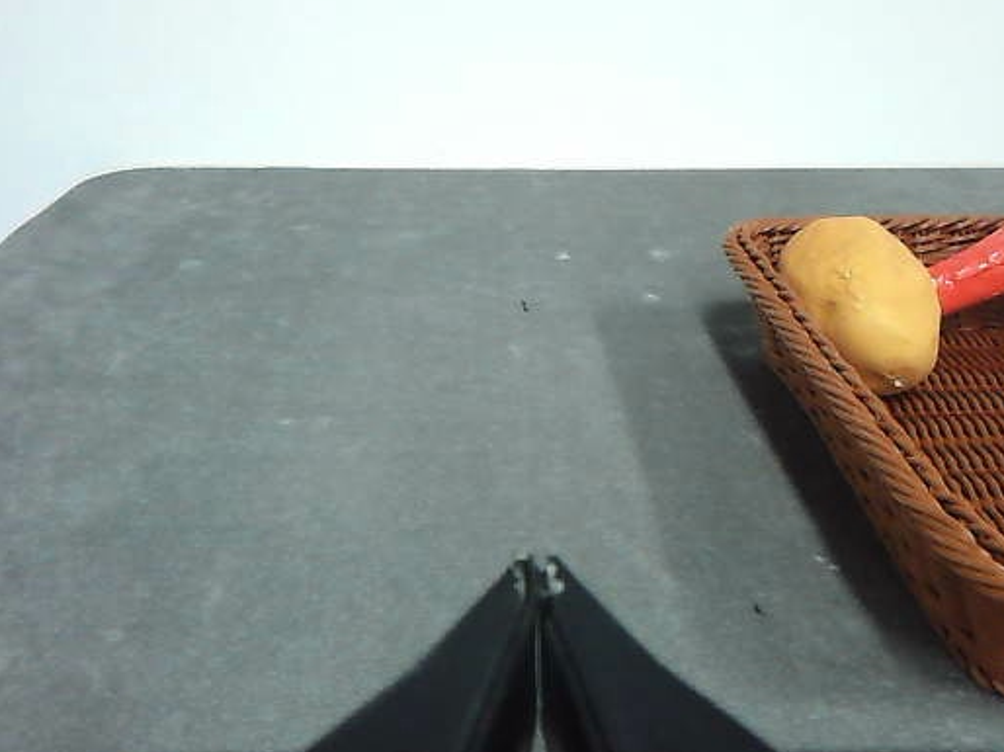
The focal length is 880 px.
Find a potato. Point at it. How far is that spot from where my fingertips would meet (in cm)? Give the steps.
Where the fingertips would meet: pixel (537, 586), depth ≈ 13.3 cm
Potato: pixel (868, 293), depth ≈ 37.0 cm
Forward = object depth - fingertip depth = 37.0 - 13.3 = 23.7 cm
Right of the fingertips ≈ 13.7 cm
Down from the fingertips ≈ -7.4 cm
Straight-line distance = √(forward² + right² + down²) = √(23.7² + 13.7² + (-7.4)²) = 28.4 cm
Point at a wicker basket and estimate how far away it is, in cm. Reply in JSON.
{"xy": [999, 479], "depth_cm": 34.8}
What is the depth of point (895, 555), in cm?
30.9
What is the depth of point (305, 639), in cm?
28.4
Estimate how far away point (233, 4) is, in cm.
65.3
